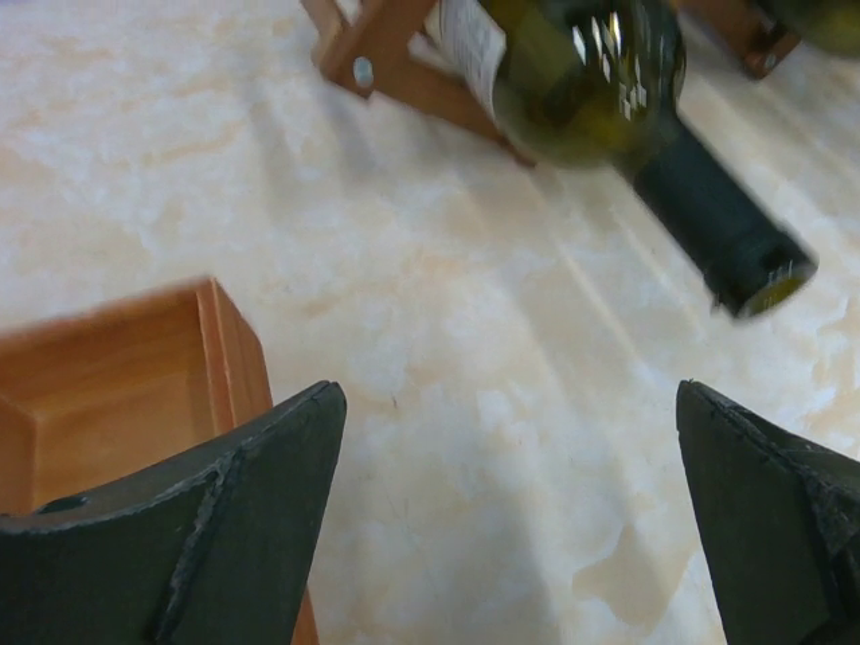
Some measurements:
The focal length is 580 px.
the wine bottle at pixel <570, 63> approach depth from the fingertips = 0.108 m.
the wine bottle at pixel <570, 63> left/right from fingers = Right by 0.021 m.
